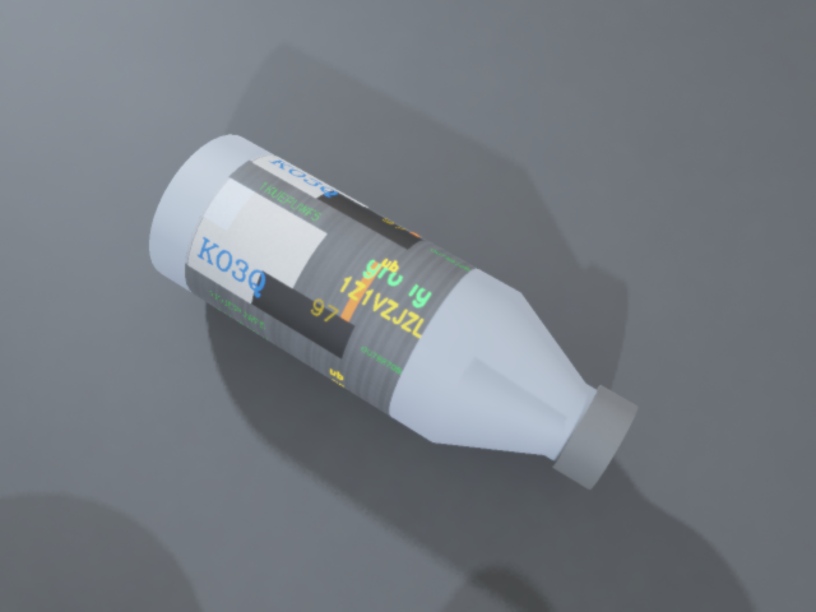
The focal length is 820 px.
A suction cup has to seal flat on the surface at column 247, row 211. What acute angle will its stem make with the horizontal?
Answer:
83 degrees
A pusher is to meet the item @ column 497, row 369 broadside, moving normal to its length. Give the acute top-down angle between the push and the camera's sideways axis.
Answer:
57 degrees
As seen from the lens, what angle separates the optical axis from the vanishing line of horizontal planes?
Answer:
66 degrees
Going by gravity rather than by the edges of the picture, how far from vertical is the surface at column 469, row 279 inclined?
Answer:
55 degrees
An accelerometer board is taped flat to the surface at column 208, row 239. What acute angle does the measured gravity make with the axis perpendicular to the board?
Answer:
37 degrees
